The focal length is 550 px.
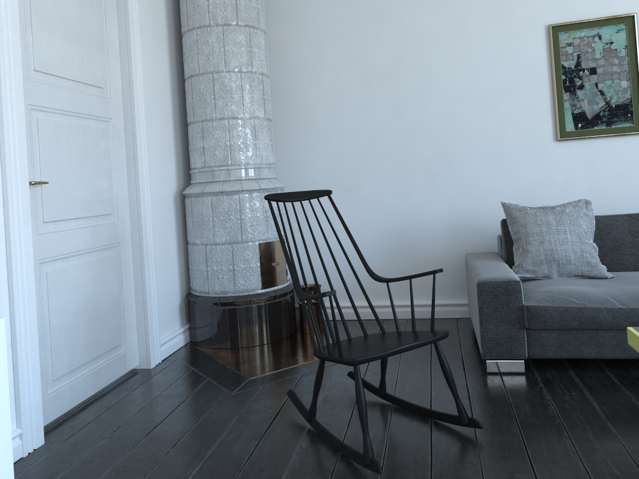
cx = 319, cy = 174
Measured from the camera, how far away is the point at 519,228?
331 centimetres

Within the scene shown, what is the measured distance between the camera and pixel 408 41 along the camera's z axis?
13.2ft

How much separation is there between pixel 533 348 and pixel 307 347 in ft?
4.52

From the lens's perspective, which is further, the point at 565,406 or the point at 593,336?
the point at 593,336

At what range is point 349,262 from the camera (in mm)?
2650

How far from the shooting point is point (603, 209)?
12.4ft

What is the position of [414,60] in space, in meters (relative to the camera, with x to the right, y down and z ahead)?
(0.69, -0.83, 4.02)

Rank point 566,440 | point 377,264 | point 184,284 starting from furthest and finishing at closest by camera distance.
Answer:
1. point 377,264
2. point 184,284
3. point 566,440

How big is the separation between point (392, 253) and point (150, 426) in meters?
2.13

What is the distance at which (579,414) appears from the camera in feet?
7.53

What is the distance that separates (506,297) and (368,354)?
1.07m

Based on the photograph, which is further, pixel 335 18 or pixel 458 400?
pixel 335 18

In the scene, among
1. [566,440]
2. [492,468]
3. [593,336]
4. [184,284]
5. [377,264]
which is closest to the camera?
[492,468]

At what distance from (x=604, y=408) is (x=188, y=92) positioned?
9.90 feet

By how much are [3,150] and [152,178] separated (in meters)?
1.26

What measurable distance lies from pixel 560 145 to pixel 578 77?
488 mm

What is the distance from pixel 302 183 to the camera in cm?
419

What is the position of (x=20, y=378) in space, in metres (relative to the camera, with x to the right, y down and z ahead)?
(-1.23, 0.84, 2.26)

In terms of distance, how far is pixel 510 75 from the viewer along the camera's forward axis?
3.89 metres

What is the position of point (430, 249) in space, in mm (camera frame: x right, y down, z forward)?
(806, 552, 3999)

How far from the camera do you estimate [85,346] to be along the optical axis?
9.21 feet

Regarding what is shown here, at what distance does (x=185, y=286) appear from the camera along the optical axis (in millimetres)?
3849

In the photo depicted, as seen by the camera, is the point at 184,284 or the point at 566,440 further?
the point at 184,284
